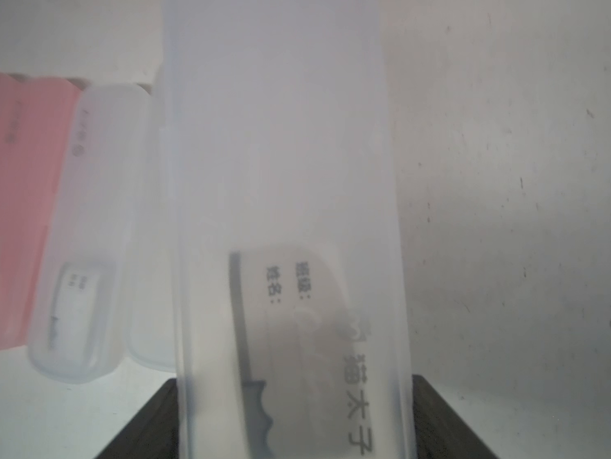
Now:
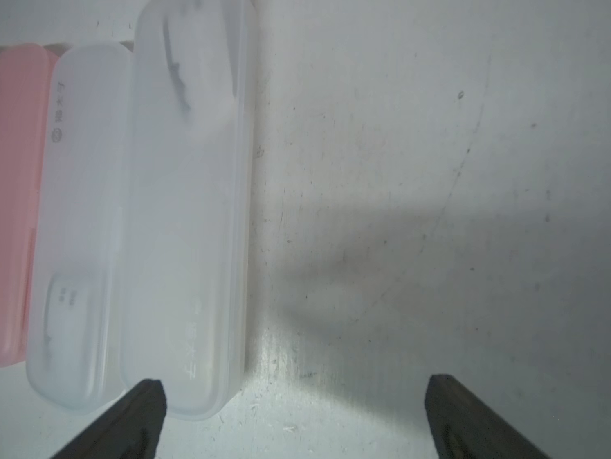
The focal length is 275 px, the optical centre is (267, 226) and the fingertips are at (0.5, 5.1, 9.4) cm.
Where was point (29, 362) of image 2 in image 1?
[33, 341]
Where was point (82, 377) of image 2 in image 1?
[87, 351]
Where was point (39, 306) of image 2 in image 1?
[47, 291]
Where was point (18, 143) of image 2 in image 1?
[37, 155]
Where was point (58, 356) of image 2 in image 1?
[63, 334]
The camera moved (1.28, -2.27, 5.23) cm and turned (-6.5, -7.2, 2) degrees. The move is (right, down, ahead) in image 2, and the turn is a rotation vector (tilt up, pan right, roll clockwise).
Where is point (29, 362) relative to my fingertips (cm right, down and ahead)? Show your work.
In image 1: (33, 341)
Lens distortion: small
With the camera's turn undone = (33, 341) rotated by (6.5, 7.2, -2) degrees = (97, 304)
Parallax in x = 97 - 29 = 68 px
Pixels from centre = 97 - 267 = -170 px
Depth = (focal length × move right - pixels from centre × move ahead) / parallax = (275 × 1.28 - (-170) × 5.23) / 68 = (352 - (-889.1)) / 68 = 1241.1 / 68 = 18.3 cm
Right of the camera ≈ -16.0 cm
Down from the camera ≈ 8.4 cm
From the fingertips = (right, down, depth) - fingertips = (-16.0, 8.4, 18.3) - (0.5, 5.1, 9.4) = (-16.5, 3.3, 8.9) cm
Between the fingers? no
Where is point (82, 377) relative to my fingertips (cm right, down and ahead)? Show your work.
In image 1: (87, 351)
Lens distortion: small
With the camera's turn undone = (87, 351) rotated by (6.5, 7.2, -2) degrees = (142, 313)
Parallax in y = 313 - 377 = -64 px
Pixels from centre = 313 - 226 = 87 px
Depth = (focal length × move down - pixels from centre × move ahead) / parallax = (275 × (-2.27) - 87 × 5.23) / (-64) = (-624.25 - 455.01) / (-64) = -1079.26 / (-64) = 16.9 cm
Right of the camera ≈ -11.4 cm
Down from the camera ≈ 8.7 cm
From the fingertips = (right, down, depth) - fingertips = (-11.4, 8.7, 16.9) - (0.5, 5.1, 9.4) = (-11.9, 3.6, 7.5) cm
Between the fingers? no
